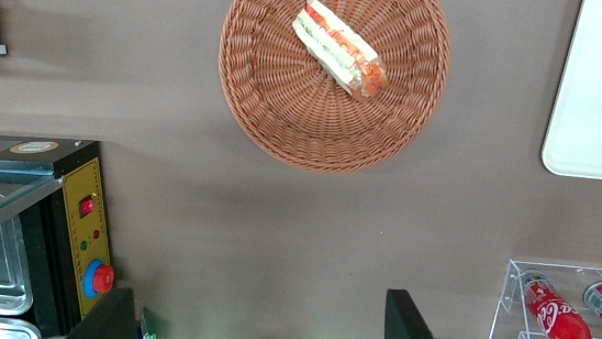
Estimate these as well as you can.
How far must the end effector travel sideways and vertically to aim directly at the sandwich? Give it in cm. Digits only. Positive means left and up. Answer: (-6.4, 12.2)
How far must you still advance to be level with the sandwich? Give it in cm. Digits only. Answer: 34.9
